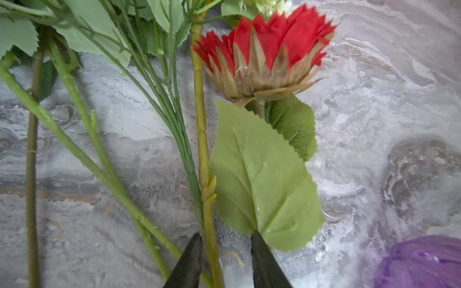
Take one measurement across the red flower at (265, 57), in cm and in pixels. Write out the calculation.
Physical size ≈ 7.5 cm
Opposite edges: (205, 69), (326, 45)
Size in pixels = √((326 − 205)² + (69 − 45)²) = 123 px
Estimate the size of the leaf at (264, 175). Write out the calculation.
Physical size ≈ 8.0 cm
Opposite edges: (255, 115), (275, 248)
Size in pixels = √((275 − 255)² + (248 − 115)²) = 134 px
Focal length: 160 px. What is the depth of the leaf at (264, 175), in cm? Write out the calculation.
Depth = focal length × physical size / size in pixels = 160 × 8.0 / 134 = 9.6 cm
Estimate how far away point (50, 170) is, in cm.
11.3
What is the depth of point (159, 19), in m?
0.097
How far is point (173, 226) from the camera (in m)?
0.115
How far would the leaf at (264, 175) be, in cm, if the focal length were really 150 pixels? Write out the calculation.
Depth = focal length × physical size / size in pixels = 150 × 8.0 / 134 = 9.0 cm
